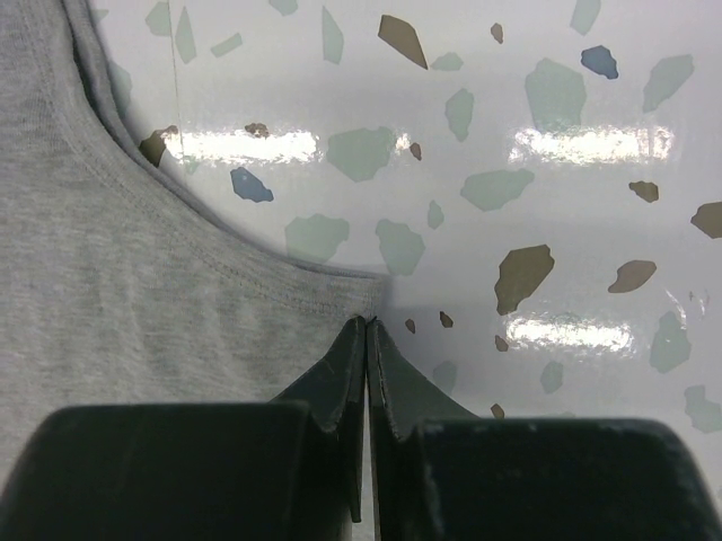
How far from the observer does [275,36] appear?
13.1 cm

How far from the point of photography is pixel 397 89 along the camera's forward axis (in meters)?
0.129

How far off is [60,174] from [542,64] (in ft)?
0.522

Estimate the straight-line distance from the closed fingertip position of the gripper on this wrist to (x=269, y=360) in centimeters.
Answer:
3.8

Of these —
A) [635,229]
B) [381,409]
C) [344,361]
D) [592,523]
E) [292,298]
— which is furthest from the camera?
[292,298]

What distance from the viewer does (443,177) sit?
0.440ft

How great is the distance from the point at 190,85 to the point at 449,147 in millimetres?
84

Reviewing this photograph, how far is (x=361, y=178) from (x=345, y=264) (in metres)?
0.028

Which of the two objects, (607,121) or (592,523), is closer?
(592,523)

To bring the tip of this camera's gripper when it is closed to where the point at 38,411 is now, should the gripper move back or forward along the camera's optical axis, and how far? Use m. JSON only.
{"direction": "forward", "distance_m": 0.035}

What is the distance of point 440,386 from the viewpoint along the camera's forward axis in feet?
0.503

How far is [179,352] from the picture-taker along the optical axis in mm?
164

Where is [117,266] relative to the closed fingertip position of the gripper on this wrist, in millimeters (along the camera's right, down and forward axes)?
(-90, -22, 10)

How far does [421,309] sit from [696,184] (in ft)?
0.285

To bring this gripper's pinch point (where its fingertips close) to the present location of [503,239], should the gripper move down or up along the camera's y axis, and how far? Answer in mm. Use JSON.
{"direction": "up", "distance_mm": 30}

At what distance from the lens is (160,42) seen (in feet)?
0.448

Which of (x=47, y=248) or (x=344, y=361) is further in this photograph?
(x=47, y=248)

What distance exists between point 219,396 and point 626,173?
0.156m

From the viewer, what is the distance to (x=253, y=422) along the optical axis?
0.109 feet

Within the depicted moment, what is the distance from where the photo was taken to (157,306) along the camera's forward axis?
0.160m

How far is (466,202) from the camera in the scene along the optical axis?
0.135m

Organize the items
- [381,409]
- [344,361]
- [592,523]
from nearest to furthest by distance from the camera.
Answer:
[592,523]
[381,409]
[344,361]

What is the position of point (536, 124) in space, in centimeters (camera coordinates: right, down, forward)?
(4.7, -4.4, 12.6)

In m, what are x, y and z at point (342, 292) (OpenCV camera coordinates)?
(-0.009, 0.005, 0.148)

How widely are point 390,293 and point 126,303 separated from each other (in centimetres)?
9.8

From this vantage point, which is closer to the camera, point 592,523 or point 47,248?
point 592,523

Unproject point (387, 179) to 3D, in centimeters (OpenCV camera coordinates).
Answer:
(0.5, -3.0, 13.7)
